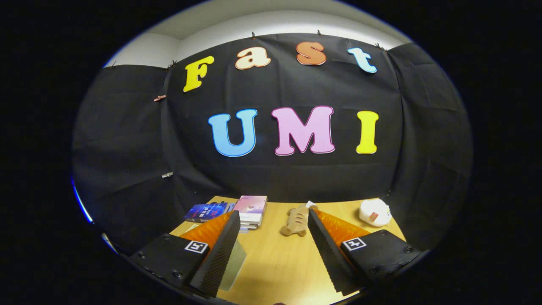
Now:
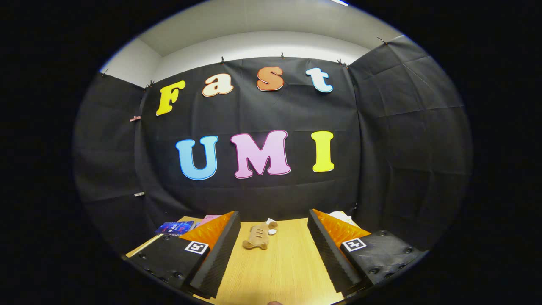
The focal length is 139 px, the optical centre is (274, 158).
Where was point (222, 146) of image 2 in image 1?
[262, 120]
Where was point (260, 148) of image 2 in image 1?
[304, 123]
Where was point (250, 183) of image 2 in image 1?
[291, 161]
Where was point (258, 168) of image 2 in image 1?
[301, 145]
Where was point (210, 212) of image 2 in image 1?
[245, 193]
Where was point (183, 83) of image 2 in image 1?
[211, 58]
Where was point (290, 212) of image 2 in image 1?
[331, 194]
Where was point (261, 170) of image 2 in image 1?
[303, 148]
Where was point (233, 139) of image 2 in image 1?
[274, 113]
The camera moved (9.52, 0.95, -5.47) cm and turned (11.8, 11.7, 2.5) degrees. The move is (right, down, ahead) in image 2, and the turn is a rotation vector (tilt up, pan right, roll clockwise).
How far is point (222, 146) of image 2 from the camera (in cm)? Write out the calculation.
Same point in image 1: (262, 120)
Lens distortion: too large to triangulate
Depth ≈ 87.2 cm
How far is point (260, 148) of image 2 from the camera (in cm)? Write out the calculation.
Same point in image 1: (304, 123)
Lens distortion: too large to triangulate
Depth ≈ 88.9 cm
